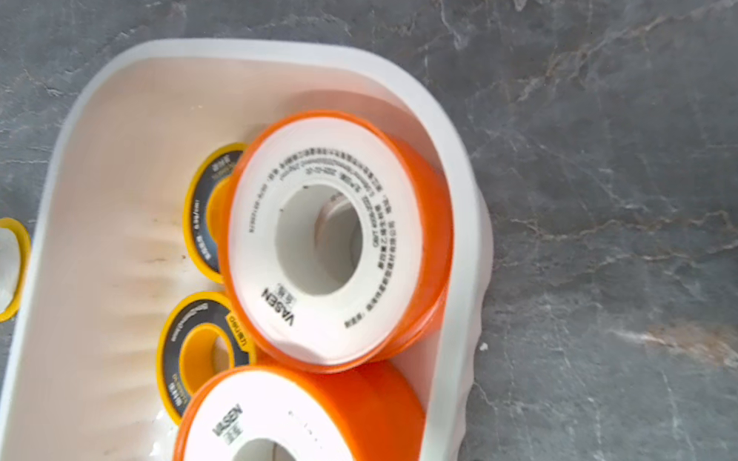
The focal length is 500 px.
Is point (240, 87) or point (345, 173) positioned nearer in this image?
point (345, 173)

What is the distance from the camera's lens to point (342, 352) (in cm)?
14.5

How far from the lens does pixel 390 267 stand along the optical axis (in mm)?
138

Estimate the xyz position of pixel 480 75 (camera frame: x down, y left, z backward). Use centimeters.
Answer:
(-5.4, -4.2, -18.2)

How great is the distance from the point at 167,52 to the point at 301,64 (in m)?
0.055

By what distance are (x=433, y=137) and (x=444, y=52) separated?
0.084 m

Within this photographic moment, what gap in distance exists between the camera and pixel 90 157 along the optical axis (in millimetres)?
194

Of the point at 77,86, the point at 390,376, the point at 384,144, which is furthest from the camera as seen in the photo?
the point at 77,86

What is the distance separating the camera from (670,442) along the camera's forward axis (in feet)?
0.487

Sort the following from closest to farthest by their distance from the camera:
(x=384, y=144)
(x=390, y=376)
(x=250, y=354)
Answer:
(x=384, y=144) → (x=390, y=376) → (x=250, y=354)

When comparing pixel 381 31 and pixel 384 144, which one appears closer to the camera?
pixel 384 144

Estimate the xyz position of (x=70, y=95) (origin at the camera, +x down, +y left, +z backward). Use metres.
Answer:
(-0.074, 0.173, -0.296)

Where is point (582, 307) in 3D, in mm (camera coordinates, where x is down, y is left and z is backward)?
(23, -70, -162)

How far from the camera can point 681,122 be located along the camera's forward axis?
15.1 cm

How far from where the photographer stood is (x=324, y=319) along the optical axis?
149mm

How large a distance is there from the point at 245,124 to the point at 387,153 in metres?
0.078

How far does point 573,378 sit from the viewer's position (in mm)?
162

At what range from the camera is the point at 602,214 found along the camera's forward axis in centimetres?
16.0

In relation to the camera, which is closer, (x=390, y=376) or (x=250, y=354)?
(x=390, y=376)

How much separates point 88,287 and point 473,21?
0.590 feet

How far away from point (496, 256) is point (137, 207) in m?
0.149

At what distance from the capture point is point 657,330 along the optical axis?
151mm

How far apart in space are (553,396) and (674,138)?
8.7 centimetres
